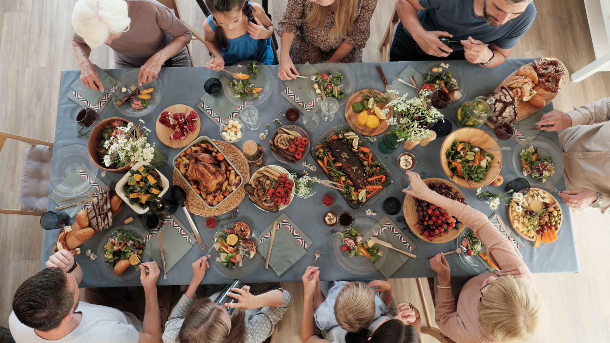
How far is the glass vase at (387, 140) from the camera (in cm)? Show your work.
Edge pixels: (379, 150), (396, 135)
Actual size ≈ 17.0 cm
Size in the image = sqrt((396 - 379)^2 + (150 - 135)^2) = 23 px
Focal length ≈ 290 px
Depth = focal length * actual size / size in the image = 290 * 17.0 / 23 = 214.3 cm
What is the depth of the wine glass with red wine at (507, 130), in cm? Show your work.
Edge pixels: (493, 129), (518, 129)
Actual size ≈ 19.1 cm
Size in the image = 518 - 493 = 25 px
Depth = focal length * actual size / size in the image = 290 * 19.1 / 25 = 221.6 cm
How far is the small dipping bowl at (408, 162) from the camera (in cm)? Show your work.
Edge pixels: (397, 161), (416, 161)
Actual size ≈ 14.6 cm
Size in the image = 416 - 397 = 19 px
Depth = focal length * actual size / size in the image = 290 * 14.6 / 19 = 222.8 cm
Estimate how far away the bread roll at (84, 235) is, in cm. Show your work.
Edge pixels: (75, 237), (94, 231)
Actual size ≈ 14.1 cm
Size in the image = sqrt((94 - 75)^2 + (237 - 231)^2) = 20 px
Depth = focal length * actual size / size in the image = 290 * 14.1 / 20 = 204.4 cm
